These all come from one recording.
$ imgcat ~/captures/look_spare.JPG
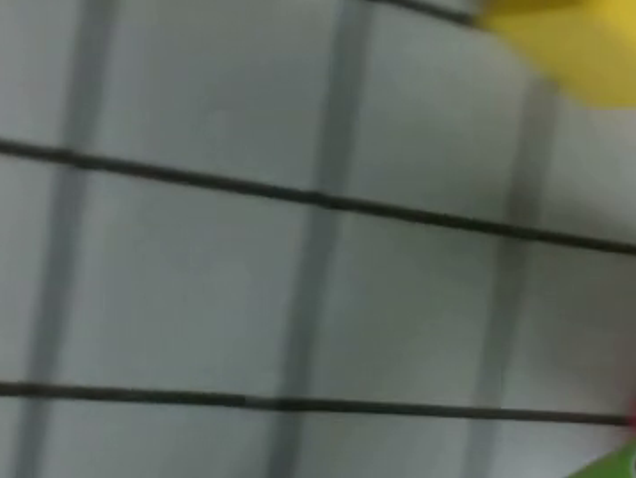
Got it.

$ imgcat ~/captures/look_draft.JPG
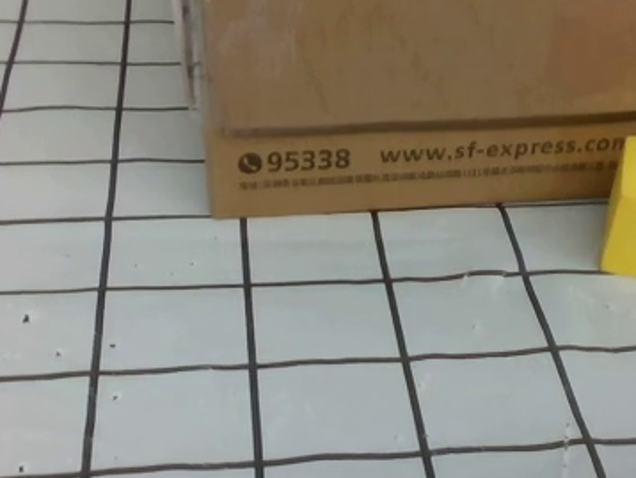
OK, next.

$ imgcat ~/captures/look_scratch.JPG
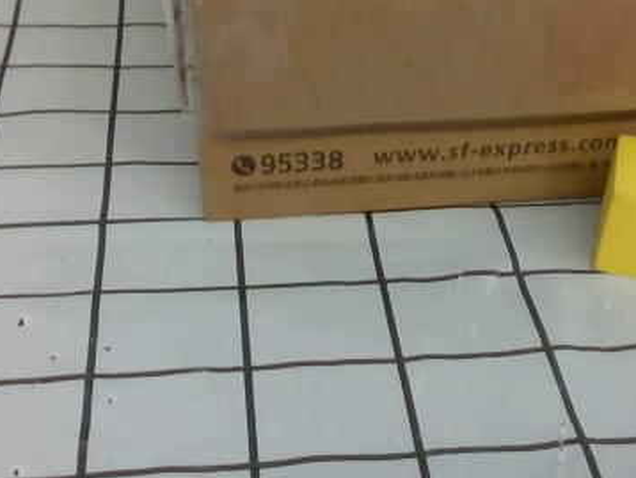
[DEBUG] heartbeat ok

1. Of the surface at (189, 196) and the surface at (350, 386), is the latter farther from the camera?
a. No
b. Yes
a
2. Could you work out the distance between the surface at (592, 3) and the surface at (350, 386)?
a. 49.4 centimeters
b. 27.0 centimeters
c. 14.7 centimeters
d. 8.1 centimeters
c
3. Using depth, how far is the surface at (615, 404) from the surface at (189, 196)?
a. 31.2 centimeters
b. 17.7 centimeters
b
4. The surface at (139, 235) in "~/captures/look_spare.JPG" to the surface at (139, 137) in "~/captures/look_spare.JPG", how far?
1.8 centimeters
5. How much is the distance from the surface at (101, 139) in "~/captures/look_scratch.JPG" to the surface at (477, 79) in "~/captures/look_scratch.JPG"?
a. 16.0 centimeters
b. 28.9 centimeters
a
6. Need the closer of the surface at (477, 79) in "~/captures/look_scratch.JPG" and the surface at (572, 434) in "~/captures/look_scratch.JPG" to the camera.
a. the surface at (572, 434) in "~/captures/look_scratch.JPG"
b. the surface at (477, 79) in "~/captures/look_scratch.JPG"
a
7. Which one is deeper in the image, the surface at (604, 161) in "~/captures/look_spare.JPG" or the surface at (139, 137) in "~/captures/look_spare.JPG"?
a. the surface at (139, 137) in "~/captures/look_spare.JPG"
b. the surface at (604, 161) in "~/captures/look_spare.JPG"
b
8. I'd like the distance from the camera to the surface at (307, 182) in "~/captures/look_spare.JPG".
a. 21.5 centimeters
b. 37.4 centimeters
a
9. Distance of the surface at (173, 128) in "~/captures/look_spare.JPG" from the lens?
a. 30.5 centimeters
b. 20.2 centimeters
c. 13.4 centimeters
b
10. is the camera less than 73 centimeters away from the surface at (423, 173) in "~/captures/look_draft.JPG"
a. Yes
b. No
a
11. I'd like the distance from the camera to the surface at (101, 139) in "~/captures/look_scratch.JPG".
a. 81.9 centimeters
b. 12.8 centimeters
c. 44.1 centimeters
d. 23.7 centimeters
c
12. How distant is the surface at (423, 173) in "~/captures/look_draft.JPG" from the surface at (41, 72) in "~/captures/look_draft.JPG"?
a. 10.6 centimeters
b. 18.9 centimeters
b
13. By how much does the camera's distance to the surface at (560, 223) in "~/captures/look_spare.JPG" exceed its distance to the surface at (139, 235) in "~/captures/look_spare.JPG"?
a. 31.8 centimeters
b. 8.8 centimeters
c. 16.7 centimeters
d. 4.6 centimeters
d
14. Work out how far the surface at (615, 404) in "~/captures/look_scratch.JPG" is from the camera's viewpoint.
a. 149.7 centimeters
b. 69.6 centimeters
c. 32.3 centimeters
c
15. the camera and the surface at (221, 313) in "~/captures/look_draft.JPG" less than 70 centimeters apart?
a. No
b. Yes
b
